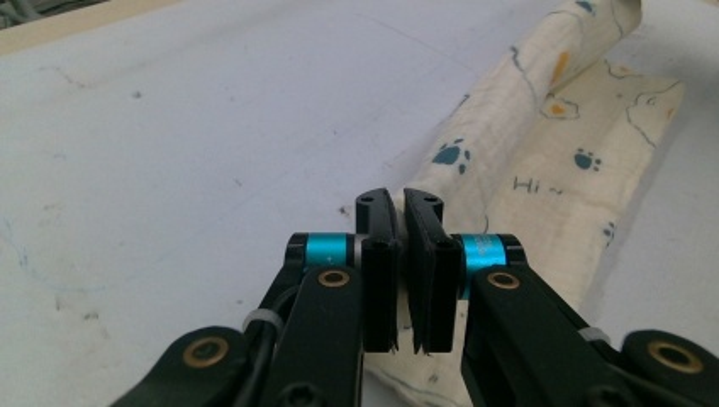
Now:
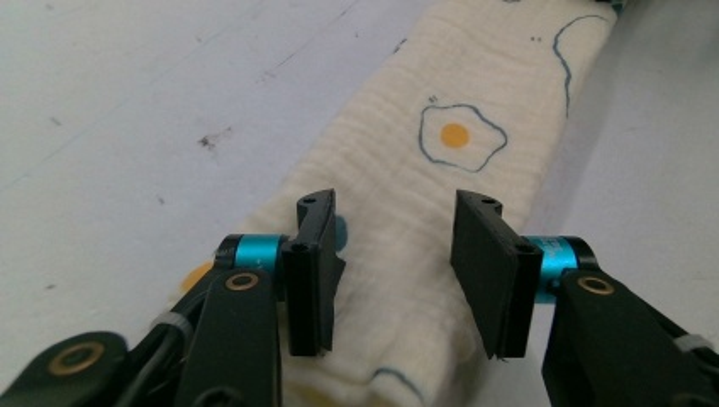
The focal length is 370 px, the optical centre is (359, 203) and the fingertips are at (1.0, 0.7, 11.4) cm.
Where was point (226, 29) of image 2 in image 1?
[354, 127]
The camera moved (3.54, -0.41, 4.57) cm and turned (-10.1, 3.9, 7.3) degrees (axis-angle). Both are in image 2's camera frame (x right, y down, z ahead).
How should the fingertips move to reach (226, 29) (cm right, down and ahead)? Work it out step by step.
Match in image 1: (354, 127)
Lens distortion: small
Corrected for the turn = (354, 127) rotated by (10.1, -3.9, -7.3) degrees = (313, 58)
Shift in x = 313 - 226 = 87 px
Pixels from centre = 313 - 359 = -46 px
Depth = (focal length * move right - pixels from centre * move ahead) / shift = (370 * 3.54 - (-46) * 4.57) / 87 = (1309.8 - (-210.22)) / 87 = 1520.02 / 87 = 17.5 cm
Right of the camera = (x - centre x) * depth / focal length = (226 - 359) * 17.5 / 370 = -6.3 cm
Down from the camera = (y - centre y) * depth / focal length = (29 - 203) * 17.5 / 370 = -8.2 cm
Offset = (right, down, depth) - fingertips = (-6.3, -8.2, 17.5) - (1.0, 0.7, 11.4) = (-7.3, -8.9, 6.1) cm
Between the fingers? no
